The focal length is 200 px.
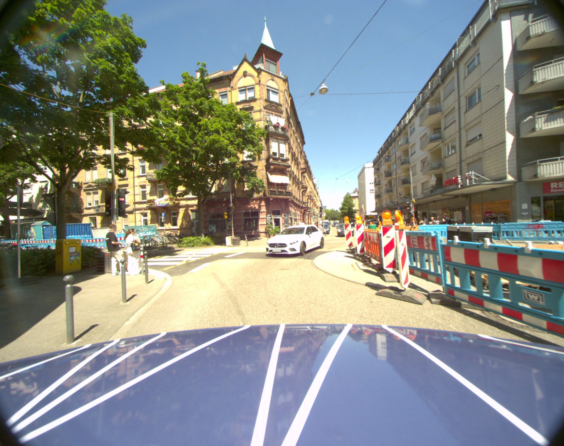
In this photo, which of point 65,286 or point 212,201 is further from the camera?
point 212,201

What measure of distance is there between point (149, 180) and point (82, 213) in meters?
13.1

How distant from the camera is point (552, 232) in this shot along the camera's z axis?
971cm

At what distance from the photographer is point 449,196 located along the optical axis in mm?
19398

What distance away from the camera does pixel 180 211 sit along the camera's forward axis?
2436 cm

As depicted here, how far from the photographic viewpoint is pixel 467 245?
5.82m

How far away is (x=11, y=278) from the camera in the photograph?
649 centimetres

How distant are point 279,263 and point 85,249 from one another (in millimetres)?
8419

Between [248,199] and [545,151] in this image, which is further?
[248,199]

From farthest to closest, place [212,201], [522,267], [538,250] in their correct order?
[212,201]
[538,250]
[522,267]

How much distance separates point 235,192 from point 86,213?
23145mm

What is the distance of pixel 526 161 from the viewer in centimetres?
1218

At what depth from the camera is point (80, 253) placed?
25.9 ft

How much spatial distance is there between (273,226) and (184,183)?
9.29m

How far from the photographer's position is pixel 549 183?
1160 centimetres

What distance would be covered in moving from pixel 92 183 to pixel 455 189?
4187 centimetres

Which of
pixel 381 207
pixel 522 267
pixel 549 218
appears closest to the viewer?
pixel 522 267

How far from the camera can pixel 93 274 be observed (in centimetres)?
689

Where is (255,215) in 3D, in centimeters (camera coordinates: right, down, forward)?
(-364, -124, 2589)

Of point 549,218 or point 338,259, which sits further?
point 549,218

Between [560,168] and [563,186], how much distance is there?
4.19 ft

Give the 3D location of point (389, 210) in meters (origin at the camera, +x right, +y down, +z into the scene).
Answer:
(21.52, -3.02, 40.11)

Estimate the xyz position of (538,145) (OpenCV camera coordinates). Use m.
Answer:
(15.53, -4.86, 12.03)
